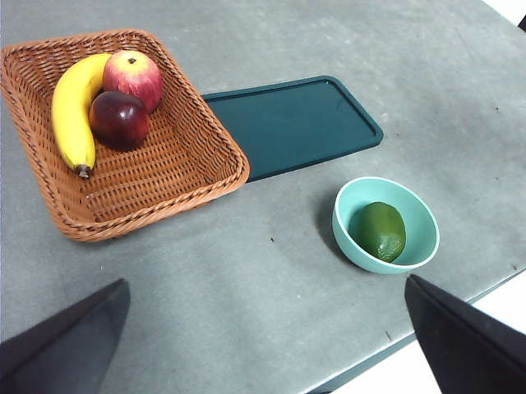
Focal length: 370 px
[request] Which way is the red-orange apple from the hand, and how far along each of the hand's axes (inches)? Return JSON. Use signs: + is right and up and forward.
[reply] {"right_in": -6.2, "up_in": 2.0, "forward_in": 13.7}
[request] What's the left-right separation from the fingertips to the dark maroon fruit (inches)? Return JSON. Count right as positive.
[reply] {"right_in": -6.4}
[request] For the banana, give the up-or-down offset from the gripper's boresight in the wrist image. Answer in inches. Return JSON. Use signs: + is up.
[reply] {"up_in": 0.7}
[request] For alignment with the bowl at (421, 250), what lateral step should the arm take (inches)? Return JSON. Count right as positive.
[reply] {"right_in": 6.6}
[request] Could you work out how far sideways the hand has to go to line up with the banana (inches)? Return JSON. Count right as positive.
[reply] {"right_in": -8.5}
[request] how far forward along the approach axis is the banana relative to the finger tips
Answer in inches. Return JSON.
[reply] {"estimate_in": 12.4}
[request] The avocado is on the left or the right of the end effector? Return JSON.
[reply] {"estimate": "right"}
